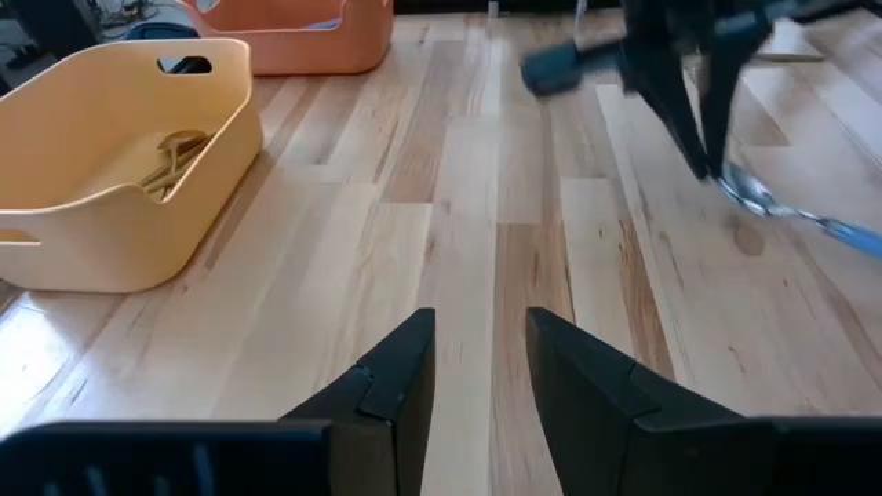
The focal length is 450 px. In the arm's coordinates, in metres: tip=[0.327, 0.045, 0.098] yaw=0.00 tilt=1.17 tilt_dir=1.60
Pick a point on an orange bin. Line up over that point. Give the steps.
Orange bin: at (117, 164)
Where the gripper would land: (489, 490)
Error right in the picture ≈ -0.287 m
Error up in the picture ≈ 0.249 m
Picture right, in the arm's axes = (cos(yaw), sin(yaw)) = (cos(0.00), sin(0.00)) = (1.000, 0.000)
Picture up, in the arm's axes = (-sin(yaw), cos(yaw)) = (0.000, 1.000)
Move = error right × picture right + error up × picture up = -0.287 × (1.000, 0.000) + 0.249 × (0.000, 1.000) = (-0.287, 0.249) m
Goal = tip + move = (0.327, 0.045) + (-0.287, 0.249) = (0.040, 0.294) m
Distance to move = √((-0.287)² + 0.249²) = 0.380 m
Lined up already (within 0.02 m)? 0.380 ≥ 0.02, so no
